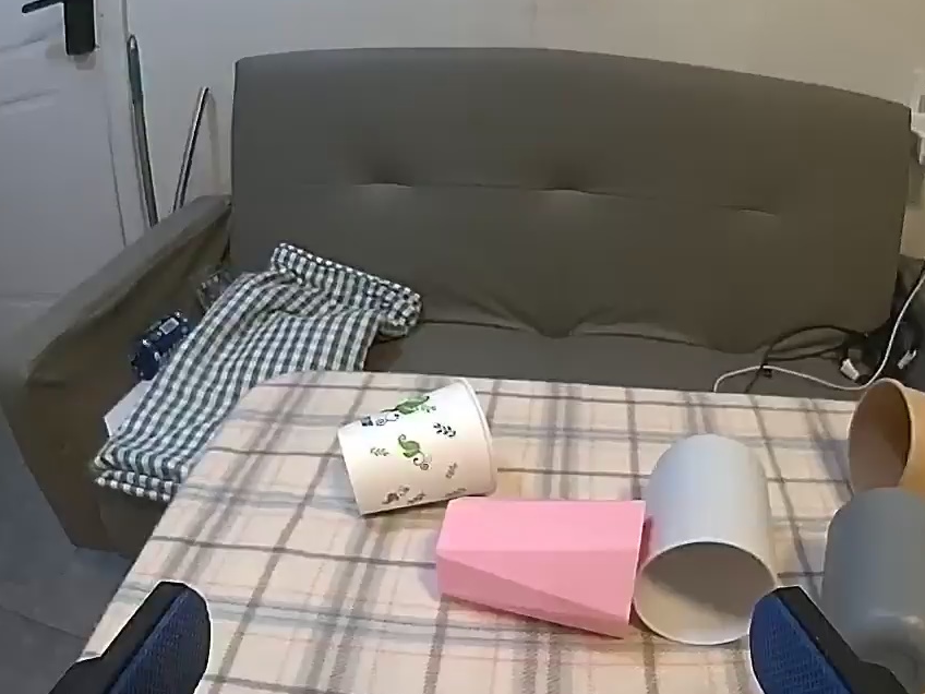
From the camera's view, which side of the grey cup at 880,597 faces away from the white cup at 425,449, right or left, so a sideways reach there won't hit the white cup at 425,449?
right

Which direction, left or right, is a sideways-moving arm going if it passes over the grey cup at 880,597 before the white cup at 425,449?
left

